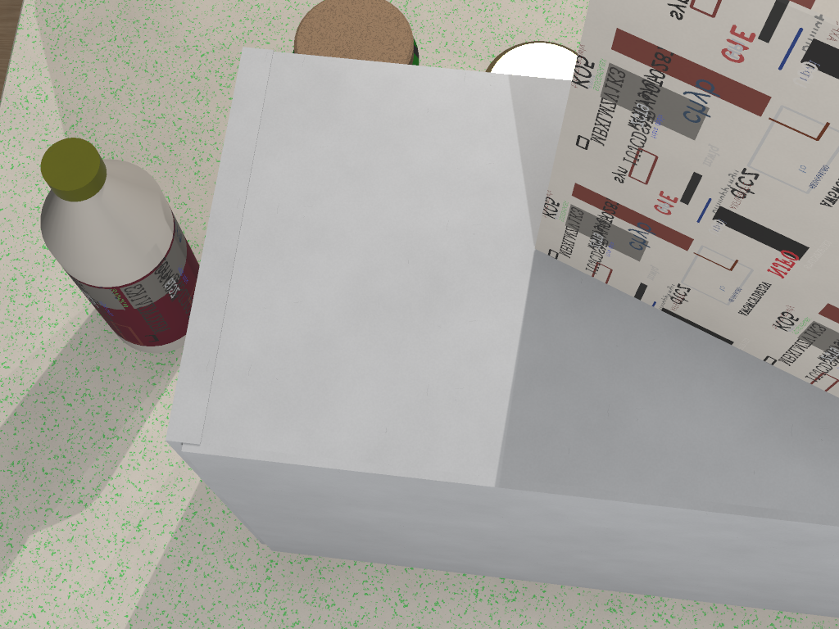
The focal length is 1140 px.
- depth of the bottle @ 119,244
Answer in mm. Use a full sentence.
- The range from the camera to the bottle @ 119,244 is 615 mm.
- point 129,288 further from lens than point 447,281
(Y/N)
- Y
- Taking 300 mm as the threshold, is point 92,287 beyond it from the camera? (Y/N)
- Y
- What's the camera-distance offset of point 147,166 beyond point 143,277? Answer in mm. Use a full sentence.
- Along the viewing axis, point 147,166 lies beyond point 143,277 by 159 mm.
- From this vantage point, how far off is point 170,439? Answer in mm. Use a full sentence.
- The distance from the camera to point 170,439 is 454 mm.
